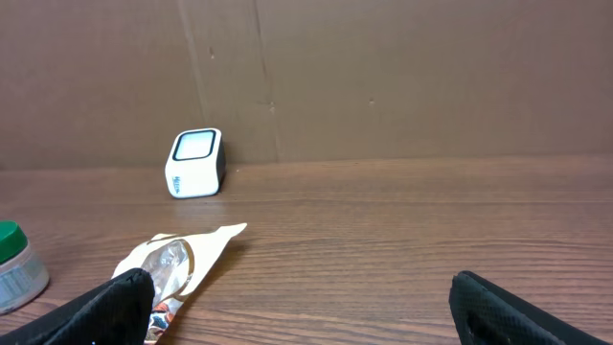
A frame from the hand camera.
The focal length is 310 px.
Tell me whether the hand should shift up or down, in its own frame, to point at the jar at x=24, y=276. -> Down.
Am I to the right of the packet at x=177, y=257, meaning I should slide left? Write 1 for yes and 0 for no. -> 1
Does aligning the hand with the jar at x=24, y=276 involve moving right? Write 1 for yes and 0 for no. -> 0
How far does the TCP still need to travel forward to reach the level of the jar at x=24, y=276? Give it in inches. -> 7.4 inches.
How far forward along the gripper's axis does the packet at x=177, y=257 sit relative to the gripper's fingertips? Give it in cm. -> 19.6 centimeters.
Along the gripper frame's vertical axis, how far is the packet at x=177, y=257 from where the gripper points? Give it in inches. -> 6.1 inches down.
